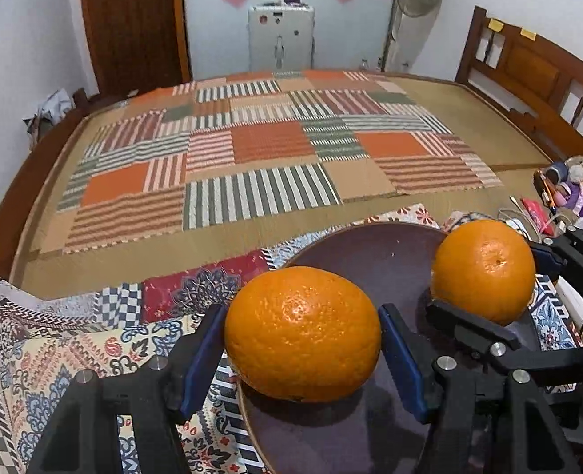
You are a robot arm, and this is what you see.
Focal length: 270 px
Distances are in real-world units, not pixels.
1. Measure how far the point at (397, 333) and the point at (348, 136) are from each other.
0.641 meters
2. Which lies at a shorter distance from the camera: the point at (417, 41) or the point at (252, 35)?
The point at (252, 35)
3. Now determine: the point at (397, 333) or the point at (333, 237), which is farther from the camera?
The point at (333, 237)
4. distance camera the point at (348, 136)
0.653 meters
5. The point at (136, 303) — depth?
0.364 meters
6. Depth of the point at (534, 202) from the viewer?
0.533 meters
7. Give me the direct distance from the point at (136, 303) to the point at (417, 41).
2.090 meters
